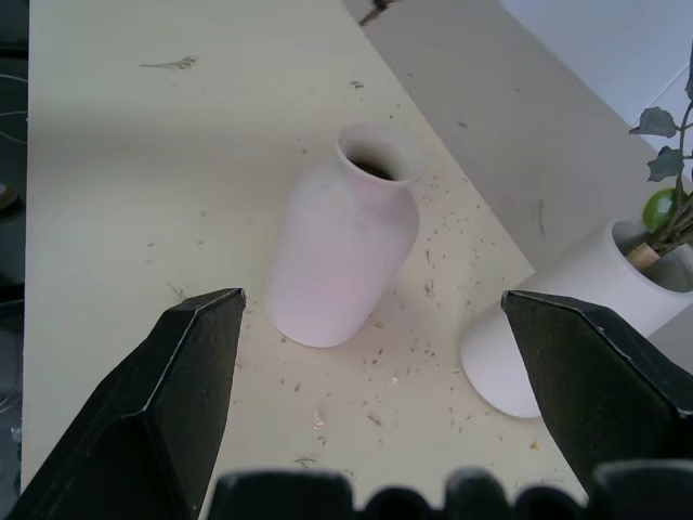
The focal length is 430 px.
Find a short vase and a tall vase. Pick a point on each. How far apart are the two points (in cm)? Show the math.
Short vase: at (341, 238), depth ≈ 21.8 cm
Tall vase: at (585, 284), depth ≈ 23.0 cm
Difference across the image ≈ 13.4 cm
Depth difference = 23.0 − 21.8 = 1.2 cm
Total distance = √(difference across the image² + depth difference²) = √(13.4² + 1.2²) = 13.5 cm
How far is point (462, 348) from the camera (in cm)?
31.5
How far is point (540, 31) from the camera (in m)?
0.749
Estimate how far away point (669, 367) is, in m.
0.065
